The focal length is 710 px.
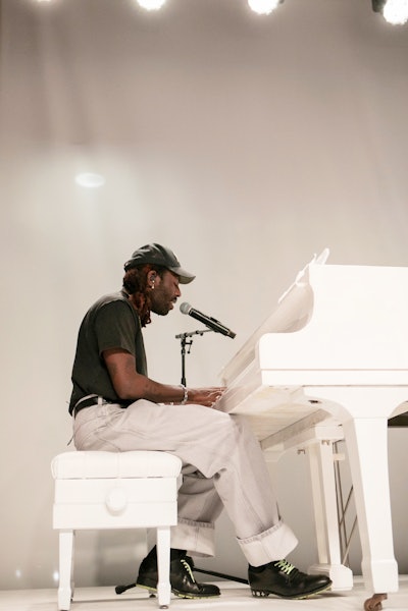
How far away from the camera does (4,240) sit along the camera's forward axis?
401 centimetres

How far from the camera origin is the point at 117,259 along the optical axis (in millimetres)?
4051

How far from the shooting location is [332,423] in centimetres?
254

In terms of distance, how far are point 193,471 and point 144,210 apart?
193 centimetres

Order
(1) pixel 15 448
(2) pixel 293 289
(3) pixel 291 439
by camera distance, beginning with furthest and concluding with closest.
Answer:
(1) pixel 15 448 > (3) pixel 291 439 > (2) pixel 293 289

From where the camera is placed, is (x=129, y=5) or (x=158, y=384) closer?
(x=158, y=384)

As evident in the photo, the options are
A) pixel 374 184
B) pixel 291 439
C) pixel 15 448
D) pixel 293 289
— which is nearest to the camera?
pixel 293 289

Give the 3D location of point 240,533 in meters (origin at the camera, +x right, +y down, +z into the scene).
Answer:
(0.12, 0.73, 2.28)

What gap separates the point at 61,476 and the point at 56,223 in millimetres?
2157

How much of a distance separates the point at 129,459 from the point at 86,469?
0.14 m

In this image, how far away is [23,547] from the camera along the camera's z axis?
3.57 metres

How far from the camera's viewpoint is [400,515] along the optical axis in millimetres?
3850

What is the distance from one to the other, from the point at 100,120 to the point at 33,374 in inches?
63.5

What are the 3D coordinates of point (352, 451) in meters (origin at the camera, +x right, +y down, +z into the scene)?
(0.42, 0.41, 1.98)

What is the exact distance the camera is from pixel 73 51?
14.6ft

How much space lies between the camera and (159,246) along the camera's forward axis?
2.81m

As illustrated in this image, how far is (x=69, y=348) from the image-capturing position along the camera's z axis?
12.7 feet

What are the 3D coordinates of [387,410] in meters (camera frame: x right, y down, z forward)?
(0.52, 0.30, 2.00)

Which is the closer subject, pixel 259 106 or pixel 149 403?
pixel 149 403

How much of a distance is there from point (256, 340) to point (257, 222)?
1767 millimetres

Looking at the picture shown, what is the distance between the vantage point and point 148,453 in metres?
2.28

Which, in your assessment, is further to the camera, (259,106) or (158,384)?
(259,106)

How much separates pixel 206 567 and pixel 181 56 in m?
3.11
